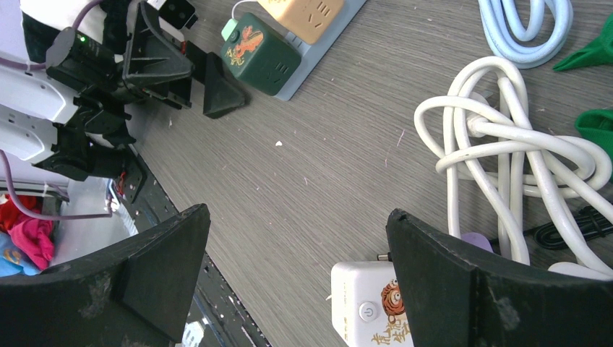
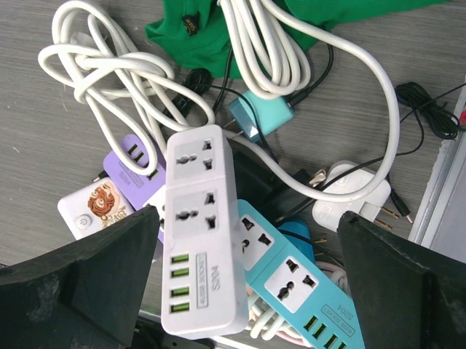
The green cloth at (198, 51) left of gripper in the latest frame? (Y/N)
Y.
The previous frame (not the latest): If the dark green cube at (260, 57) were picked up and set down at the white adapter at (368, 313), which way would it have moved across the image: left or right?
Right.
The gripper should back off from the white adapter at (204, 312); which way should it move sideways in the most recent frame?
Right.
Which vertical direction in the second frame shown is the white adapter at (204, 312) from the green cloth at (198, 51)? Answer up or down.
Down.
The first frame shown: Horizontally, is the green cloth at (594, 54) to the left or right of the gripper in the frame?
Right.
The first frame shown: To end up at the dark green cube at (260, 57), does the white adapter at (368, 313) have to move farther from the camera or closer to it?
Farther.
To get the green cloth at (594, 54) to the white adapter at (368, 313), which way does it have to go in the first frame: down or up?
Down.
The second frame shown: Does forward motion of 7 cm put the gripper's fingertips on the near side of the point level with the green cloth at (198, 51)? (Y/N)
Y.
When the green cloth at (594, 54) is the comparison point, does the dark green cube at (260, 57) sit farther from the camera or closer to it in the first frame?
Farther.
